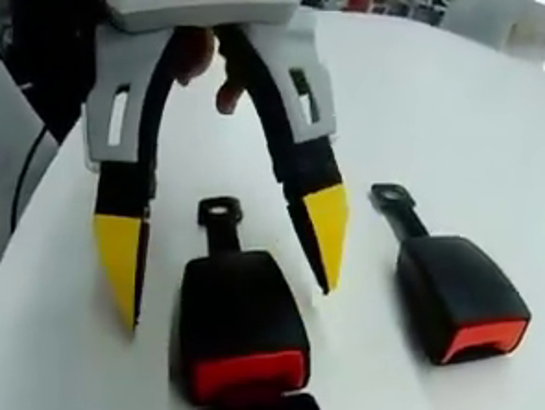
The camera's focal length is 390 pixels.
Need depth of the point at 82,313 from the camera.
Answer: It's about 18.6 centimeters away.
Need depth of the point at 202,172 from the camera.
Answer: It's about 31.8 centimeters away.
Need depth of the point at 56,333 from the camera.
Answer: It's about 17.3 centimeters away.
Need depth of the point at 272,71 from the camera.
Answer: It's about 16.5 centimeters away.
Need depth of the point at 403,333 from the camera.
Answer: It's about 17.8 centimeters away.
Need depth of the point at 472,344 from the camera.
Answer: It's about 15.2 centimeters away.
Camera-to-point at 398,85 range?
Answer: Roughly 58.0 centimeters.
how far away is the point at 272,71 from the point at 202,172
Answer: About 16.6 centimeters, straight-line.
